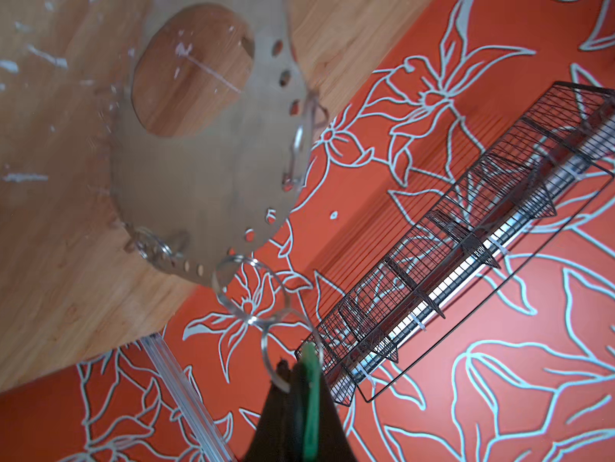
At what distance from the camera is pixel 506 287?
48.8 cm

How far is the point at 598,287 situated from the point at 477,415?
11.33 inches

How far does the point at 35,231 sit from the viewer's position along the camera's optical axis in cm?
25.7

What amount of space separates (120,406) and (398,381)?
0.617 m

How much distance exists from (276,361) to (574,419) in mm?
545

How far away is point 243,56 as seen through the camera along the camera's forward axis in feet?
0.978

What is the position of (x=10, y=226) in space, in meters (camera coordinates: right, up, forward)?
(-0.285, 0.004, 0.237)

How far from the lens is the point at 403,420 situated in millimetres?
529

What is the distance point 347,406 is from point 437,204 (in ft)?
1.431

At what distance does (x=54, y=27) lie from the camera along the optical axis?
0.558 feet

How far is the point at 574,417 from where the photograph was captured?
0.448 m

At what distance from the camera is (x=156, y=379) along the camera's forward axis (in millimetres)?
677

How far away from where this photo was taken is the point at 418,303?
0.507m

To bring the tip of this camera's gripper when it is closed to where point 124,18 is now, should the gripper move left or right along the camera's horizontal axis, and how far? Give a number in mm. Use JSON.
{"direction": "left", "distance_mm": 142}

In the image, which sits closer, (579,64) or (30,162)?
(30,162)

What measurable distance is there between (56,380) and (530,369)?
0.915 meters

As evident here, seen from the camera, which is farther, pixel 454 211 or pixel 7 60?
pixel 454 211

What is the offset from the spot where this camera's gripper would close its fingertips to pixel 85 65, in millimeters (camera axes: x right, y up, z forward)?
(-174, 172, 100)

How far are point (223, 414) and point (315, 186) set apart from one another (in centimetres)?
59.0

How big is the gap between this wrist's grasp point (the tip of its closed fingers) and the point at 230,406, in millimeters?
701

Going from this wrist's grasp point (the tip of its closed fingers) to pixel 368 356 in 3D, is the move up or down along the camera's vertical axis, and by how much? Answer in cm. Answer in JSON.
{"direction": "down", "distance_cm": 18.9}

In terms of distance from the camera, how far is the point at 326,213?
60.6 cm

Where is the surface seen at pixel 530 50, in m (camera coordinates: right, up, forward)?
(0.430, 0.324, 0.506)

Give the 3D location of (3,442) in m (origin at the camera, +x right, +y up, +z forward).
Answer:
(-0.510, -0.331, 0.421)

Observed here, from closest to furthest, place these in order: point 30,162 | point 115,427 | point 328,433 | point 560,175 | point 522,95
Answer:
point 328,433 < point 30,162 < point 560,175 < point 522,95 < point 115,427

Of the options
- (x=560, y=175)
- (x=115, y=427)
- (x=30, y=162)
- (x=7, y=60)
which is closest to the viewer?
(x=7, y=60)

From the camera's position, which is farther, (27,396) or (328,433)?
(27,396)
